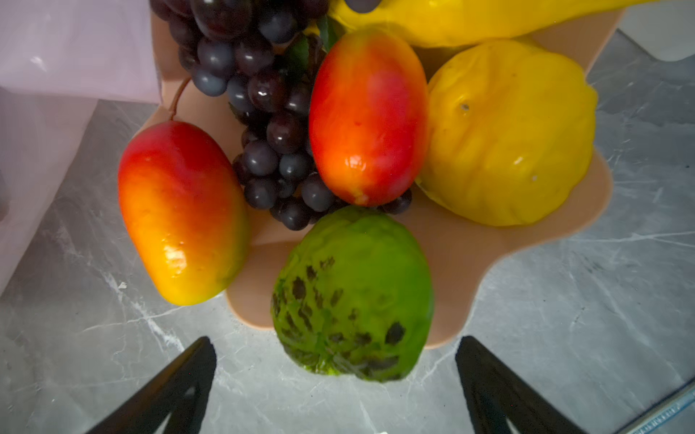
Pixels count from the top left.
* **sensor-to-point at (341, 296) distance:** 0.081 m.
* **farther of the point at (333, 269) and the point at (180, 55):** The point at (180, 55).
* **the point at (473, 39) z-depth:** 0.103 m.
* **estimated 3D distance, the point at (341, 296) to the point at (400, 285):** 0.021 m.
